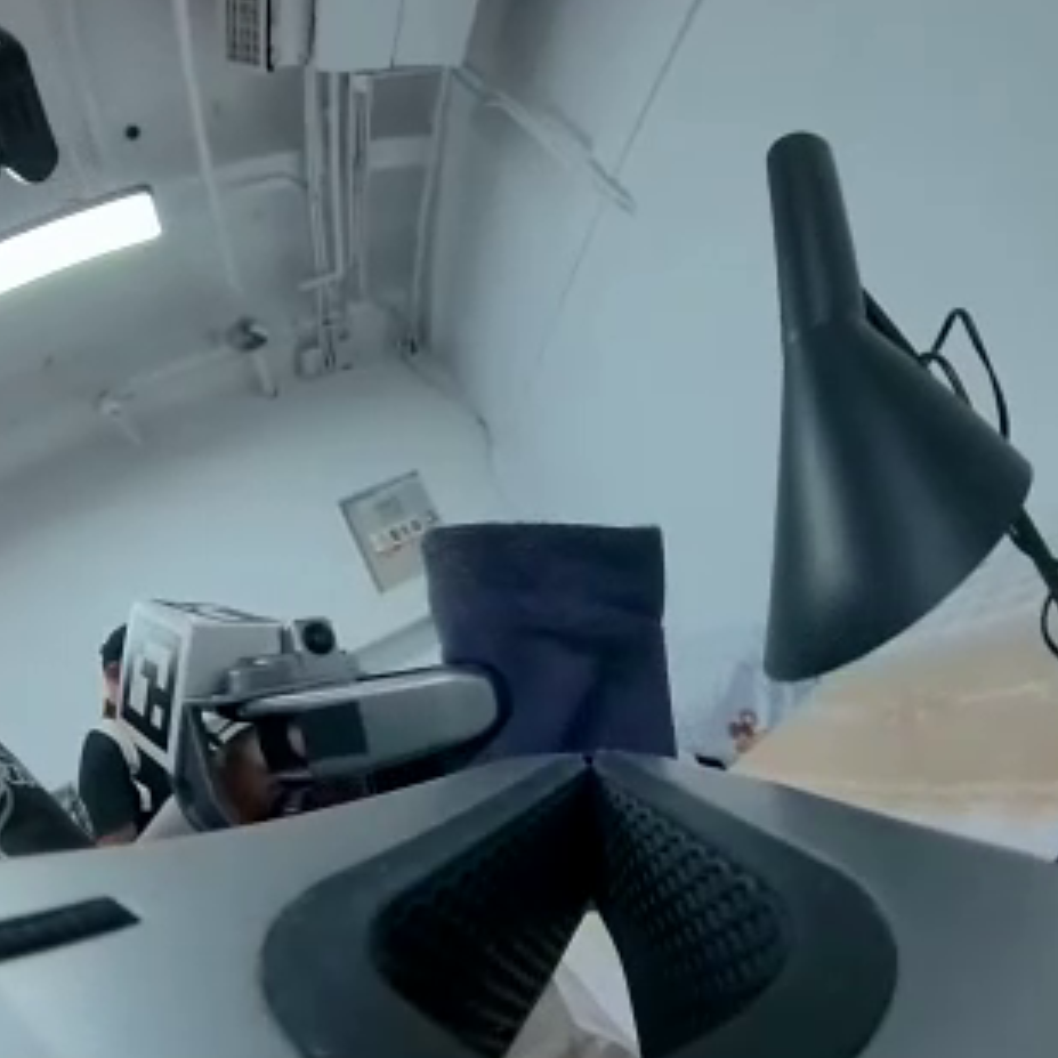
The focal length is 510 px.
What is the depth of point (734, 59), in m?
0.990
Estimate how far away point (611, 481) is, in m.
2.194
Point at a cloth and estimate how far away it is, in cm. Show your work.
Pixel: (563, 607)
Endpoints: (438, 642), (660, 638)
Apparent size = √((660 - 438)² + (642 - 638)²) = 222 px
Actual size ≈ 8.3 cm
Distance = focal length · actual size / apparent size = 510 · 8.3 / 222 = 19.1 cm
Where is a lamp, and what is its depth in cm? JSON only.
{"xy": [895, 484], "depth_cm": 17.9}
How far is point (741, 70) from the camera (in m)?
0.989
